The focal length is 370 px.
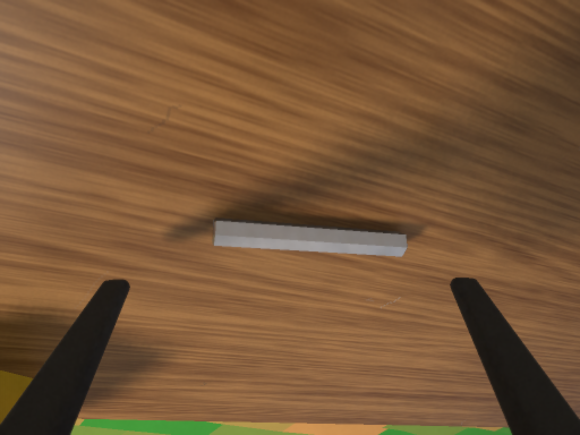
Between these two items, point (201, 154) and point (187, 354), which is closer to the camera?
point (201, 154)

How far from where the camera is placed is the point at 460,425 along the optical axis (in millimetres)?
256

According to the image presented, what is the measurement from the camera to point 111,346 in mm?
140

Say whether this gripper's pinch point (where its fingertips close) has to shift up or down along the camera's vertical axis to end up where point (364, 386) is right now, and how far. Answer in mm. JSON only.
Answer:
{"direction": "down", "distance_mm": 70}

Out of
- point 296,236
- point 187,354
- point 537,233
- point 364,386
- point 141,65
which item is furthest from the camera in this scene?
point 364,386

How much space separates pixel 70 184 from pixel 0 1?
40 mm

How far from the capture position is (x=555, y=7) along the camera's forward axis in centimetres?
7.9

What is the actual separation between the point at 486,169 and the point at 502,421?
0.790ft

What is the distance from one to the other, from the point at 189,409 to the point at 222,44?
6.81 inches

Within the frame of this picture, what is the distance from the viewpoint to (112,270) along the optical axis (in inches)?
4.46

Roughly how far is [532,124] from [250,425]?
0.649 ft

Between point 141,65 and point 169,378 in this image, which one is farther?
point 169,378

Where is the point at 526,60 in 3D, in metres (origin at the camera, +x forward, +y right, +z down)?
(0.086, 0.054, -0.036)

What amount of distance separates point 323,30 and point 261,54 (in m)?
0.014

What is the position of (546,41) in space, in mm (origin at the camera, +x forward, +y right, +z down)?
(83, 57, -39)

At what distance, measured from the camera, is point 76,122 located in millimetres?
82

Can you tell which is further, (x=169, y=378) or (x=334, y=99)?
(x=169, y=378)

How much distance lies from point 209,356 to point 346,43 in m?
0.128

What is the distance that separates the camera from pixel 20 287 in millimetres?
113

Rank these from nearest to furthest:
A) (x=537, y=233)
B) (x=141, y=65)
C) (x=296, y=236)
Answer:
1. (x=141, y=65)
2. (x=296, y=236)
3. (x=537, y=233)

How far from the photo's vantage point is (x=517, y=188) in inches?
4.43

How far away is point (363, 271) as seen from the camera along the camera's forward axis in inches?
5.09

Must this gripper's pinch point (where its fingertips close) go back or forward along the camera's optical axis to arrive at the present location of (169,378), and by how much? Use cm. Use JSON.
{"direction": "forward", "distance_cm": 6.3}

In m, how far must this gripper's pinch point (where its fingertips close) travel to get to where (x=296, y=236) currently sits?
0.014

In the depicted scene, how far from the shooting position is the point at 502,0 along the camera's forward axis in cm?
7.6

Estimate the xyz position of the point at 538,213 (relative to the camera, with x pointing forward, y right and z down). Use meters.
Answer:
(0.121, 0.080, -0.001)

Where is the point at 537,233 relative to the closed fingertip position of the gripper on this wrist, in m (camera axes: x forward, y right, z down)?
(0.029, 0.085, -0.012)
